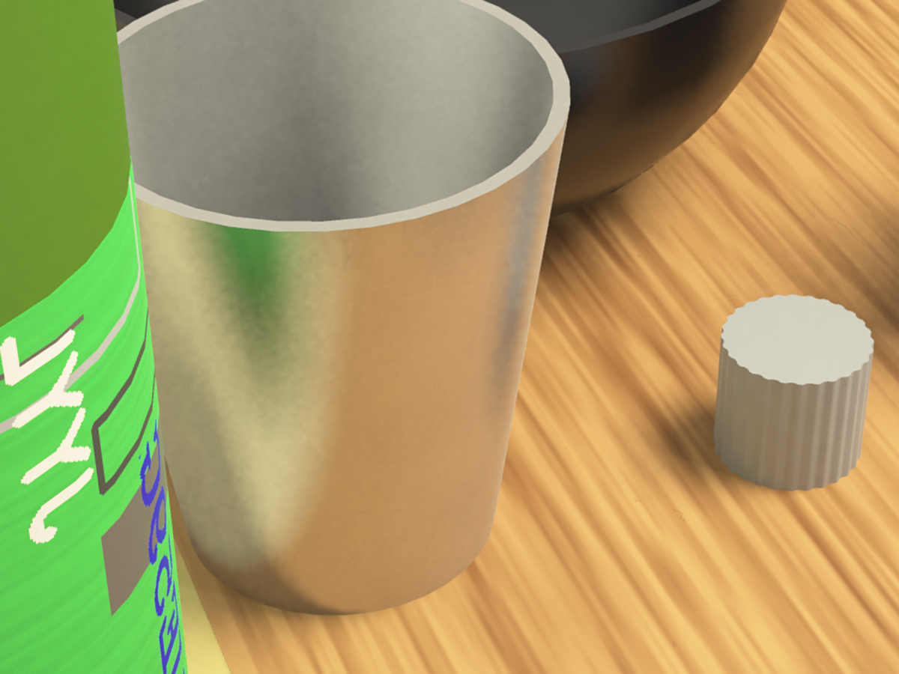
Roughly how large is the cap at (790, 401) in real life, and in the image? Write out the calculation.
True size ≈ 4.1 cm
Endpoints: (782, 488), (801, 296)
Apparent size = √((801 − 782)² + (488 − 296)²) = 193 px
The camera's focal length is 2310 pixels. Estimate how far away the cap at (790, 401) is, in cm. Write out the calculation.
Depth = focal length × true size ÷ apparent size = 2310 × 4.1 ÷ 193 = 49.1 cm
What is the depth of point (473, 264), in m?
0.40
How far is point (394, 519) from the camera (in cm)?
43.5
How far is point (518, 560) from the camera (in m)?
0.46
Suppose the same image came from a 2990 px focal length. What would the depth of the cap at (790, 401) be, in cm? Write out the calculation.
Depth = focal length × true size ÷ apparent size = 2990 × 4.1 ÷ 193 = 63.5 cm
